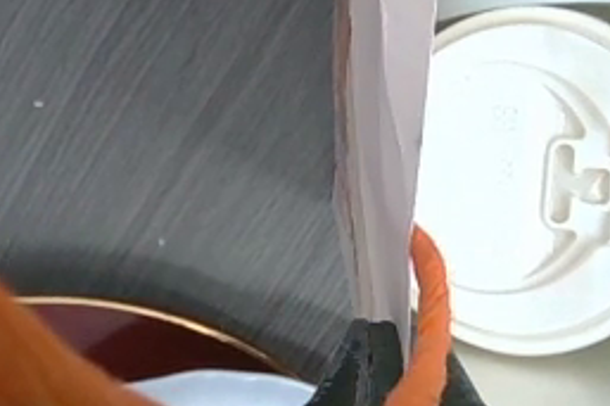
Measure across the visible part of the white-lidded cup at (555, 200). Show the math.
Real size ≈ 8.6 cm
Edges: (539, 355), (576, 13)
Apparent size = √((576 − 539)² + (355 − 13)²) = 344 px
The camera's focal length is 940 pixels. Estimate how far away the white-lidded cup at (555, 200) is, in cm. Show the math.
Distance from the camera = focal length × real size / apparent size = 940 × 8.6 / 344 = 23.5 cm
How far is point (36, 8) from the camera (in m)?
0.357
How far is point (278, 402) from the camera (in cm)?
37.2
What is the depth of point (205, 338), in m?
0.379
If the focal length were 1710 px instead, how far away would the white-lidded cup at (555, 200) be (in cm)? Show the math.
Distance from the camera = focal length × real size / apparent size = 1710 × 8.6 / 344 = 42.8 cm
